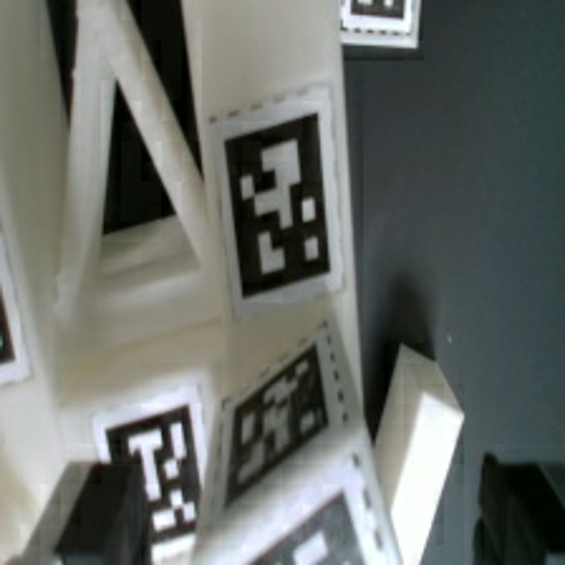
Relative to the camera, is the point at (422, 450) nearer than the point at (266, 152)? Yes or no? no
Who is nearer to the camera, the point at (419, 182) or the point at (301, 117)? point at (301, 117)
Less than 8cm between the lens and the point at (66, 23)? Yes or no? no
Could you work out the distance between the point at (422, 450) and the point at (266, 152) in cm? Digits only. 13.1
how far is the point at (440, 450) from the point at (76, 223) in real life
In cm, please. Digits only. 15.4
